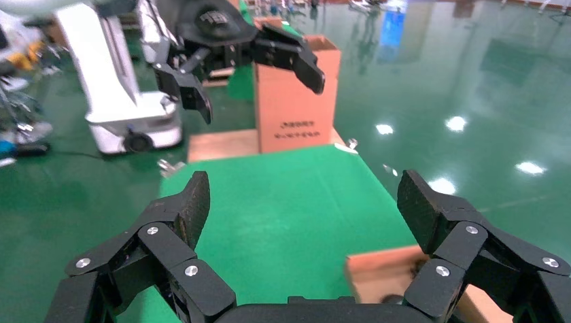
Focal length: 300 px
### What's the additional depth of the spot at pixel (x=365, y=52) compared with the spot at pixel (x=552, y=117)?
The distance from the camera to the spot at pixel (x=365, y=52) exceeds that to the spot at pixel (x=552, y=117) by 1.41 m.

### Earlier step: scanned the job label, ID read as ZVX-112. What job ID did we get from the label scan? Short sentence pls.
The job ID from the scan was ZVX-112.

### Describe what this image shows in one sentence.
A wrist camera view shows open black gripper fingers over a green-covered surface, with cardboard boxes, another black robot gripper and a white wheeled machine on a shiny green floor.

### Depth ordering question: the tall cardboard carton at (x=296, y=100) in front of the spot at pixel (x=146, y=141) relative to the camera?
yep

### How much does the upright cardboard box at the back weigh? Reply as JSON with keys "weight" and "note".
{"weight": null, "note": "can't tell the weight from a photo"}

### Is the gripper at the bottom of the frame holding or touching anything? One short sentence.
No, its fingers are open and it doesn't appear to be holding anything.

